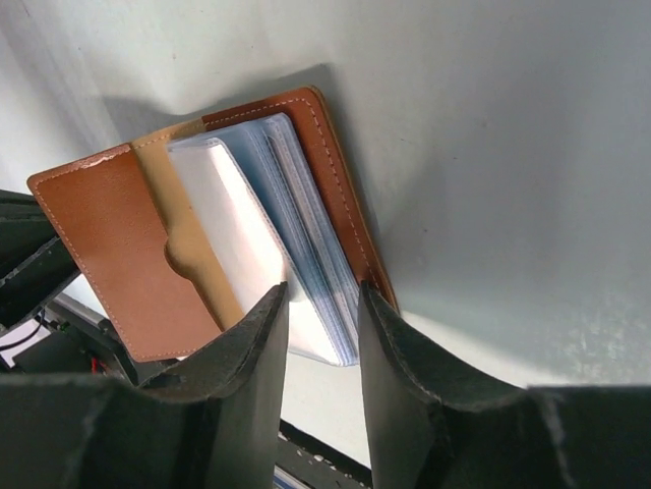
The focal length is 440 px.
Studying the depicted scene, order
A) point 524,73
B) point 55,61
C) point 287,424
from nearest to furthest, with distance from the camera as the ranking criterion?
point 524,73
point 55,61
point 287,424

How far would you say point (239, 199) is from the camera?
0.143m

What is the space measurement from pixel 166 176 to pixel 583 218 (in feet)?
0.467

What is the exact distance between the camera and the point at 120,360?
0.411 metres

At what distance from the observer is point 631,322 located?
100 mm

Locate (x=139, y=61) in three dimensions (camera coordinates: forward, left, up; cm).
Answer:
(17.3, 7.4, 7.2)

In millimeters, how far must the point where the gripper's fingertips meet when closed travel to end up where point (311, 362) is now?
66

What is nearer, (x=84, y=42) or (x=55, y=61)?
(x=84, y=42)

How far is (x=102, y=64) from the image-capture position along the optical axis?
0.192 metres

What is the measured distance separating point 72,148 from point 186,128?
0.466 ft

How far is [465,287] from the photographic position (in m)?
0.126

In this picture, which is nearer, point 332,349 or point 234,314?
point 332,349

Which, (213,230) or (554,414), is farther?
(213,230)

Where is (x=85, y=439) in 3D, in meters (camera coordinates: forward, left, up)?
(0.030, 0.017, -0.014)

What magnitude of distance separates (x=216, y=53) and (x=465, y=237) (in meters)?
0.099

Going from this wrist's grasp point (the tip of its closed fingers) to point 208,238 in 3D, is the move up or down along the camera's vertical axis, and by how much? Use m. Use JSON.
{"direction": "up", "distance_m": 0.019}

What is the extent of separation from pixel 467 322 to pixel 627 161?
0.063m

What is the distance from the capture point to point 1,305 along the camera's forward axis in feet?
0.675

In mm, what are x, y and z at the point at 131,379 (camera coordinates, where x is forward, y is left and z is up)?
(418, 186, -129)

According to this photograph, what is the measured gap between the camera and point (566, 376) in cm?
11.9

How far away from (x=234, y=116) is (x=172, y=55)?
0.040m

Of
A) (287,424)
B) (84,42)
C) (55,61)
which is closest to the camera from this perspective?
(84,42)

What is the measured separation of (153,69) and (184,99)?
1.9 centimetres

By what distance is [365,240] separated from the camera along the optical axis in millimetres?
137

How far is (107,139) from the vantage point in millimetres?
225

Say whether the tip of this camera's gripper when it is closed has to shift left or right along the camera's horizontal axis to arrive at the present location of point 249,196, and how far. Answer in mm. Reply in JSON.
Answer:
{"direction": "left", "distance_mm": 23}

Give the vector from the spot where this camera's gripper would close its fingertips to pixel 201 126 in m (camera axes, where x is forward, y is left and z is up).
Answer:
(0.005, 0.043, 0.058)
